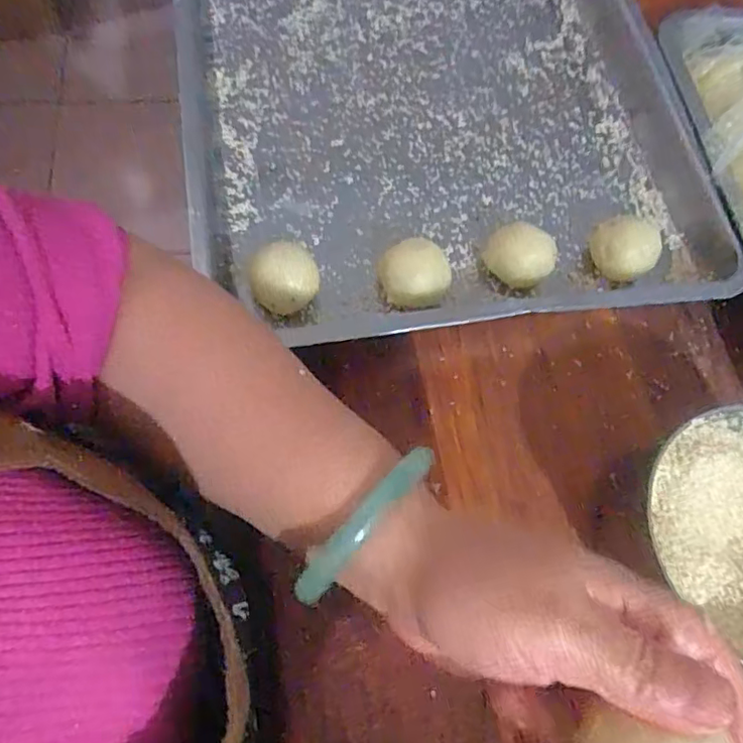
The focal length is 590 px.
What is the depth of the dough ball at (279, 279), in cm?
40.7
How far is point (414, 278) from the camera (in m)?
0.399
